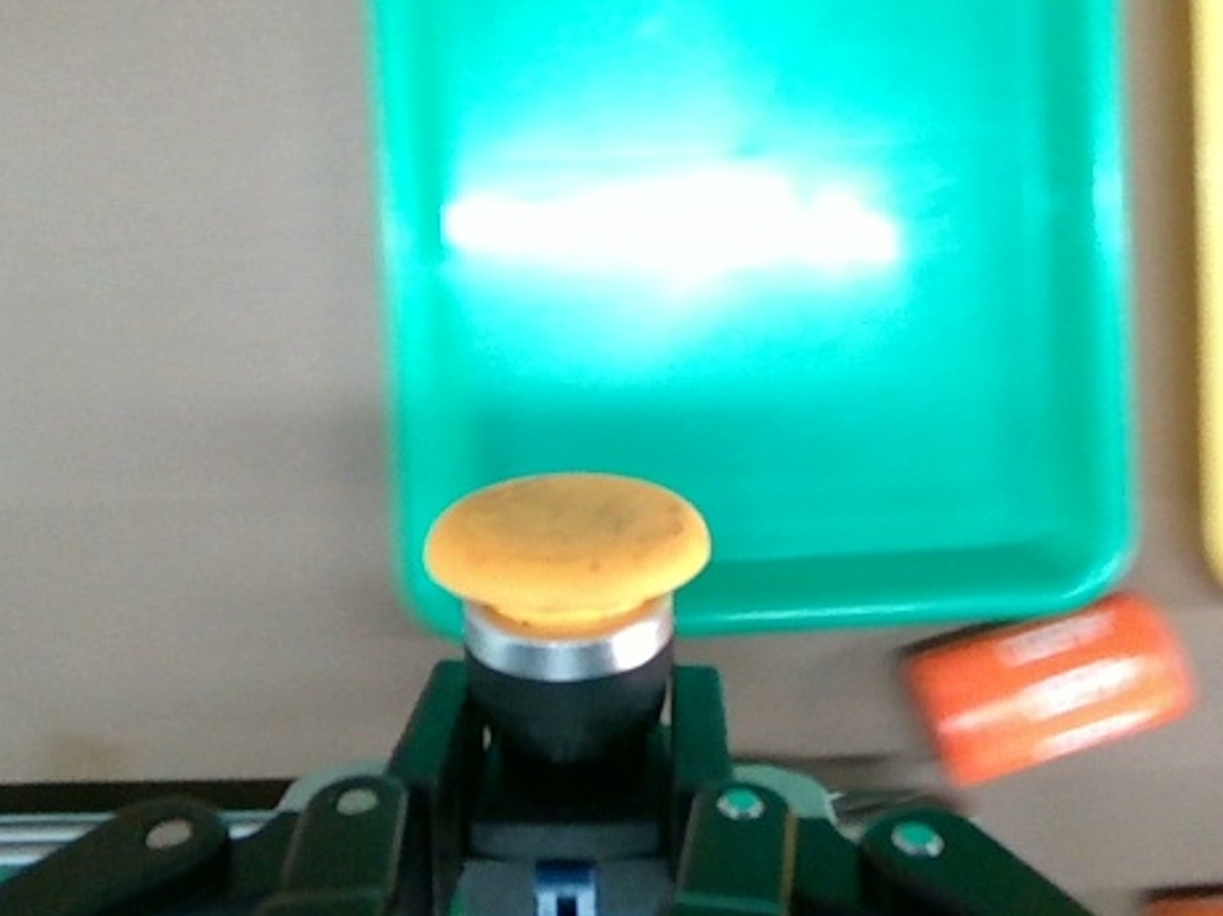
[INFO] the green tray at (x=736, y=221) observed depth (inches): 14.5
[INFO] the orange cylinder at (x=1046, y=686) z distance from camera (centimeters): 34.5
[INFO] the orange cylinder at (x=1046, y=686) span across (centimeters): 4.3
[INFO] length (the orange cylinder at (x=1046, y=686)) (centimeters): 9.0
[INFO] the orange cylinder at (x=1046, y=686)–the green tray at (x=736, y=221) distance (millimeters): 192
